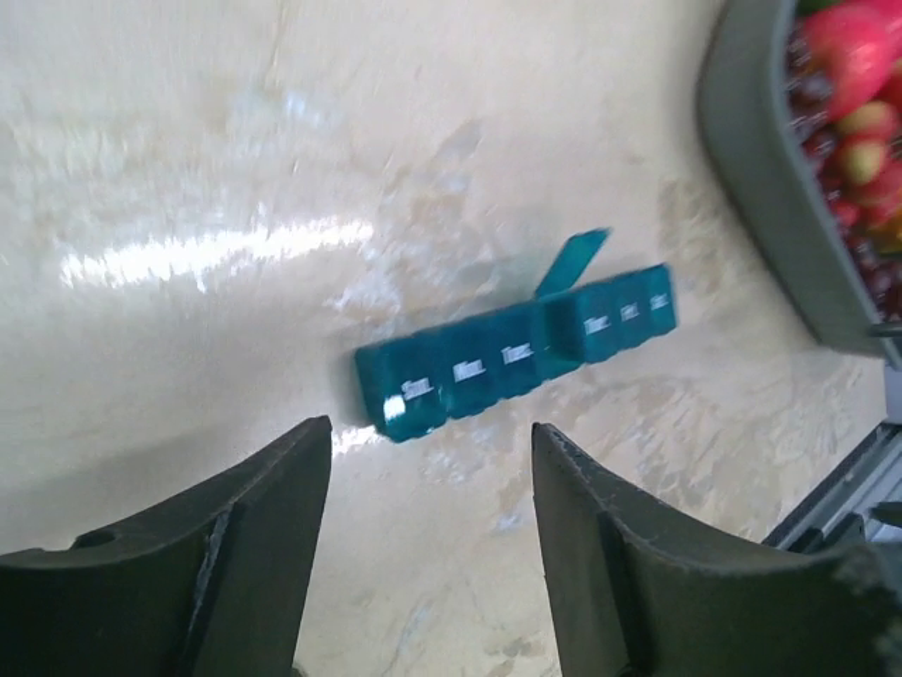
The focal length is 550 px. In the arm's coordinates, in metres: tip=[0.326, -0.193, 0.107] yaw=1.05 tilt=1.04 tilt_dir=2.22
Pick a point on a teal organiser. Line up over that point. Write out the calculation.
Teal organiser: pixel (437, 374)
Where the gripper would land: (315, 416)
Offset right in the image ≈ 0.042 m
Offset up in the image ≈ 0.017 m
Image right, in the arm's axes = (cos(yaw), sin(yaw)) = (cos(1.05), sin(1.05)) = (0.498, 0.867)
Image up, in the arm's axes = (-sin(yaw), cos(yaw)) = (-0.867, 0.498)
Move = offset right * image right + offset up * image up = 0.042 * (0.498, 0.867) + 0.017 * (-0.867, 0.498) = (0.006, 0.045) m
Goal = tip + move = (0.326, -0.193) + (0.006, 0.045) = (0.332, -0.148) m
Distance to move = sqrt(0.006^2 + 0.045^2) = 0.045 m
Lined up before moving (within 0.02 m)? 0.045 >= 0.02, so no
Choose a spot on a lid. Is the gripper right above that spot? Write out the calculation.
Lid: pixel (578, 253)
Where the gripper would land: (315, 416)
Offset right in the image ≈ 0.101 m
Offset up in the image ≈ 0.072 m
Image right, in the arm's axes = (cos(yaw), sin(yaw)) = (cos(1.05), sin(1.05)) = (0.498, 0.867)
Image up, in the arm's axes = (-sin(yaw), cos(yaw)) = (-0.867, 0.498)
Move = offset right * image right + offset up * image up = 0.101 * (0.498, 0.867) + 0.072 * (-0.867, 0.498) = (-0.012, 0.123) m
Goal = tip + move = (0.326, -0.193) + (-0.012, 0.123) = (0.314, -0.070) m
Distance to move = sqrt((-0.012)^2 + 0.123^2) = 0.124 m
Lined up (within 0.02 m)? 0.124 >= 0.02, so no
